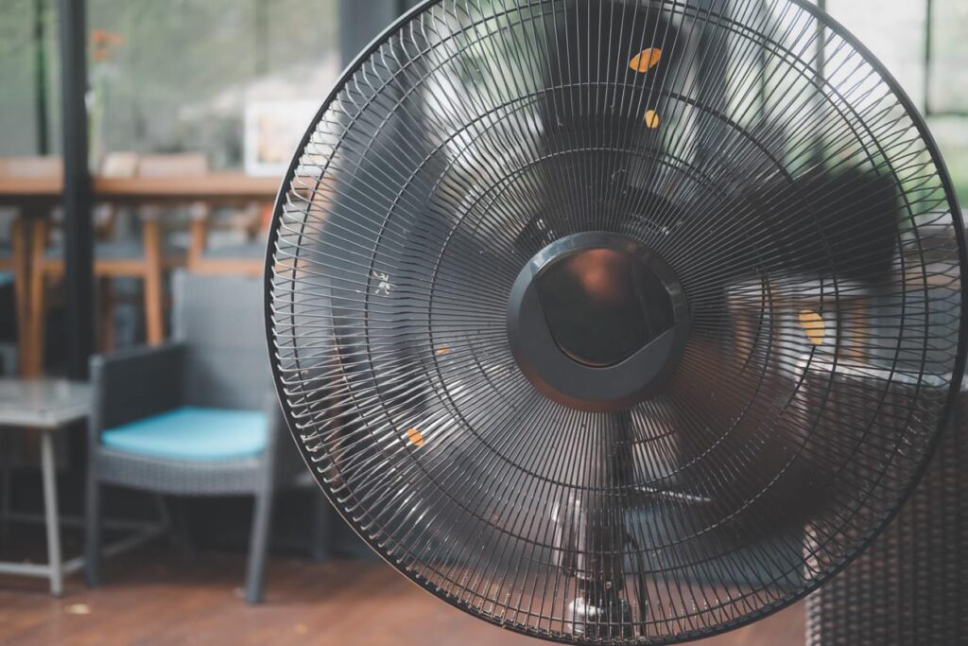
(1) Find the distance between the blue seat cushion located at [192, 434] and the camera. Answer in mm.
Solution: 4538 millimetres
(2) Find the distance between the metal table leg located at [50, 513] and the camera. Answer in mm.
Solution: 4478 millimetres
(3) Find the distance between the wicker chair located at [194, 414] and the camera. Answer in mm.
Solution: 4804 millimetres
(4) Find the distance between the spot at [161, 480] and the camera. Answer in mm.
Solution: 4428 millimetres
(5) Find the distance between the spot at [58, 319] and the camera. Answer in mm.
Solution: 5067 millimetres
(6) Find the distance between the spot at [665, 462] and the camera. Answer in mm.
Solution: 2562 millimetres
